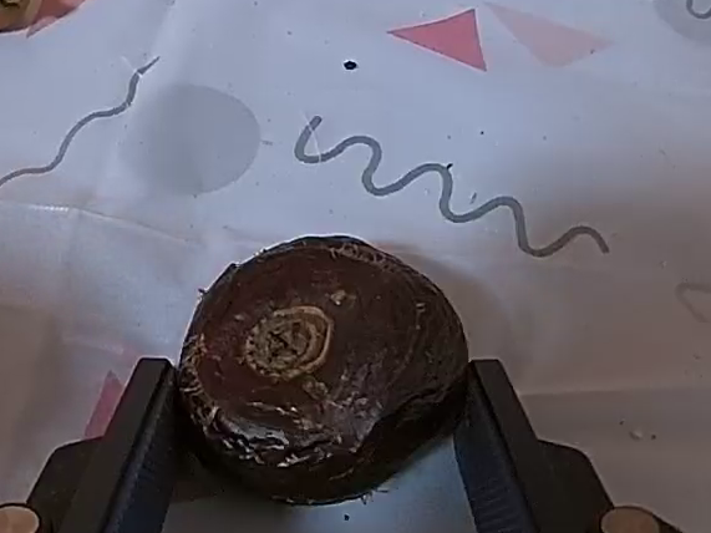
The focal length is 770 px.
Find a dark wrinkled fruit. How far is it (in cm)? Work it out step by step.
Position in the image: (323, 354)
Edge pixels: (195, 428), (450, 306)
Apparent span = sqrt((450 - 195)**2 + (428 - 306)**2) = 283 px
Real span ~ 4.1 cm
Depth = focal length * real span / apparent span = 770 * 4.1 / 283 = 11.2 cm
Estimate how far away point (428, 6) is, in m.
0.197
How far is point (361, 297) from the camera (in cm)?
11.2
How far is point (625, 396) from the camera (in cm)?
12.1
